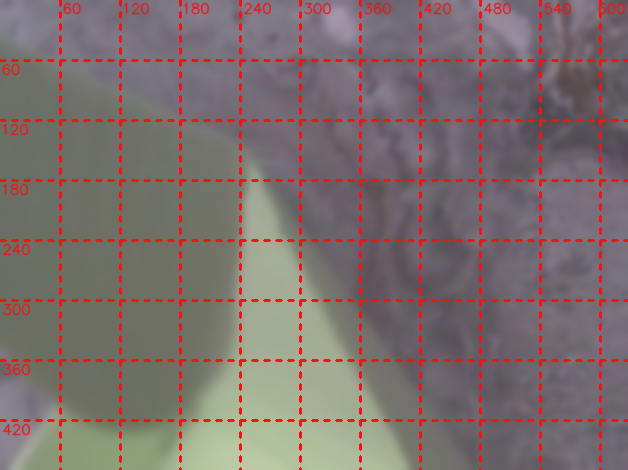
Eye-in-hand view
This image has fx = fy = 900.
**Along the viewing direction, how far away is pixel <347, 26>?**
37.3 centimeters.

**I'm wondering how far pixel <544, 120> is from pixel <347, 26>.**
11.6 centimeters.

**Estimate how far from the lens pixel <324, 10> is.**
39.0 centimeters.

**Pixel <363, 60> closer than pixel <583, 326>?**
No.

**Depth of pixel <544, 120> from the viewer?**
28.4 centimeters.

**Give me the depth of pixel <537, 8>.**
31.8 centimeters.

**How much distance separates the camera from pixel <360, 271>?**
28.9 centimeters.

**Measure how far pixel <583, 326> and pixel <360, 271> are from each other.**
8.1 centimeters.

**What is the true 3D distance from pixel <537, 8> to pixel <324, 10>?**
10.3 centimeters.

